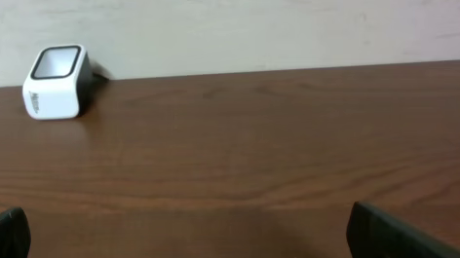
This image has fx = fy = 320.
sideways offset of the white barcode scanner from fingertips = 195 mm to the left
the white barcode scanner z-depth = 481 mm
